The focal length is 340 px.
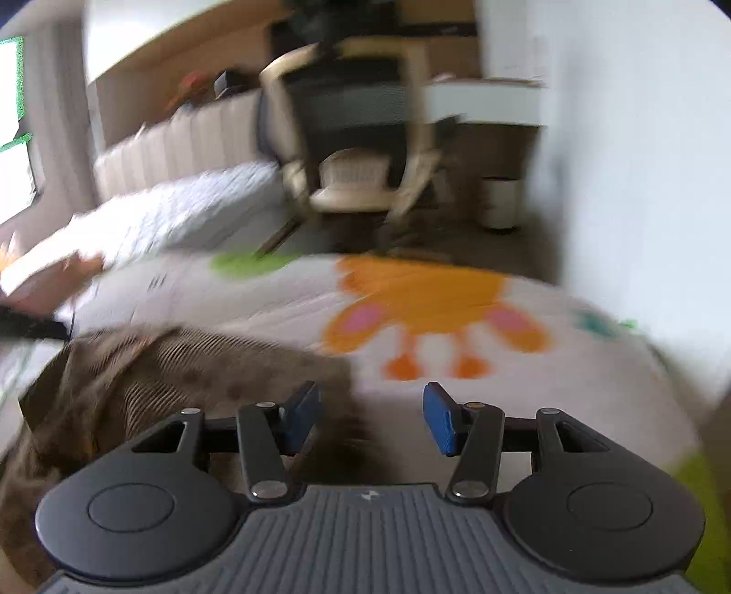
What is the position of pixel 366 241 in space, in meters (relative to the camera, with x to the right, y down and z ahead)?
(-0.015, -0.235, 1.093)

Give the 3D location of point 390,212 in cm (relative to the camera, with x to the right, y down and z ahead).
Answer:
(5.4, -28.2, 92.3)

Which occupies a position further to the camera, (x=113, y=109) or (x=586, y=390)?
(x=113, y=109)

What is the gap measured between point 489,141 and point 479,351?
150.2 centimetres

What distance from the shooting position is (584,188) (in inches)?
32.92

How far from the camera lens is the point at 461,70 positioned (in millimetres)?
1305

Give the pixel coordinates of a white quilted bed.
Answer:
(182, 210)

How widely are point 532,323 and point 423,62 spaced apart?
0.78 m

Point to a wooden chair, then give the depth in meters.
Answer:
(362, 151), 0.888 meters

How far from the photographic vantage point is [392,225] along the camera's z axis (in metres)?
0.96

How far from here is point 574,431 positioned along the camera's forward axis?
2.87 inches

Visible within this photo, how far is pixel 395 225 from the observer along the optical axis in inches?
37.94

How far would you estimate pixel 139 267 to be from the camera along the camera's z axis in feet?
1.39

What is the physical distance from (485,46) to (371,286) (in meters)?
1.44

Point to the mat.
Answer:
[457,388]

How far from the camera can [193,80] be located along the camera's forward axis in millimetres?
1298

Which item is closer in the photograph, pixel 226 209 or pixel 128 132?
pixel 226 209

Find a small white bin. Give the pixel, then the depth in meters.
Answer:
(503, 200), 1.462 meters

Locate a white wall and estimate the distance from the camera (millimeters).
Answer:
[639, 159], 553 millimeters

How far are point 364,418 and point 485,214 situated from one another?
155.3 centimetres

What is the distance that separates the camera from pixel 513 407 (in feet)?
0.64

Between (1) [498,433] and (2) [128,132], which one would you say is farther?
(2) [128,132]
